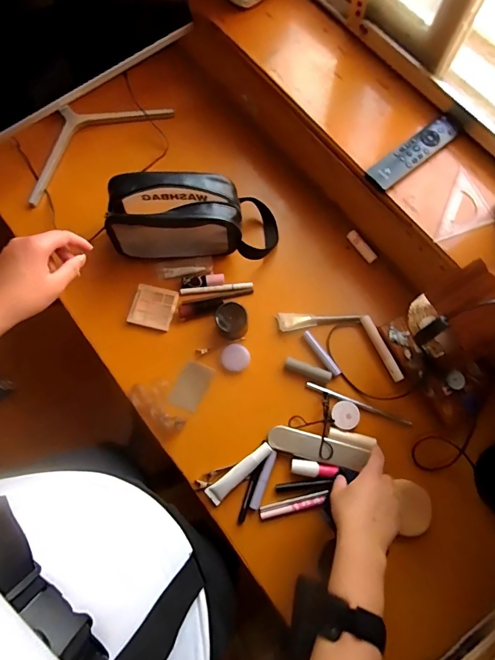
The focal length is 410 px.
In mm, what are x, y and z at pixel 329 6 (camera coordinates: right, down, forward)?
(140, -554, 697)

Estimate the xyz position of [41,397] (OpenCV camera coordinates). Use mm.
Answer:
(-519, 171, 1027)

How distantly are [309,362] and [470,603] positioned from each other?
0.401 m

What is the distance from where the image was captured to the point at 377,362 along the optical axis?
0.664 metres

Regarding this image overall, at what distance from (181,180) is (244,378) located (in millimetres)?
325

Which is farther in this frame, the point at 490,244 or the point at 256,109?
the point at 256,109

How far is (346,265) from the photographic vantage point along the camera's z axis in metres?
0.744

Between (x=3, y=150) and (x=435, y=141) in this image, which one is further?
(x=3, y=150)

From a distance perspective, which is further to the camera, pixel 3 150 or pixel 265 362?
pixel 3 150

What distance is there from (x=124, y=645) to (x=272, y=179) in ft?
2.446

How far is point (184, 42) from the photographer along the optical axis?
74.6cm

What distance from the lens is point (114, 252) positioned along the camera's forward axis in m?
0.691

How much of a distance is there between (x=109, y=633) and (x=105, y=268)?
1.747ft

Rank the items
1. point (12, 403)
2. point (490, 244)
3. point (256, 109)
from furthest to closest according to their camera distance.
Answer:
point (12, 403) → point (256, 109) → point (490, 244)

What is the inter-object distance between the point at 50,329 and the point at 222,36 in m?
0.742

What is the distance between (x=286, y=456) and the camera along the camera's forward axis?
620 millimetres

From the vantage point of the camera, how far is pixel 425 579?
0.598m

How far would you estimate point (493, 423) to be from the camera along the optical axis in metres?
0.644

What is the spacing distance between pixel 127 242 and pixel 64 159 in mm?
267

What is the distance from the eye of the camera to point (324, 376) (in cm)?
65.2

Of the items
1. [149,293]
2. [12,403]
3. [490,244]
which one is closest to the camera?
[490,244]

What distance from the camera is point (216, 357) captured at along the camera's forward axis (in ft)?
2.207

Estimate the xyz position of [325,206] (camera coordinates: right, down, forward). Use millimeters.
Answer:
(144, -230, 760)
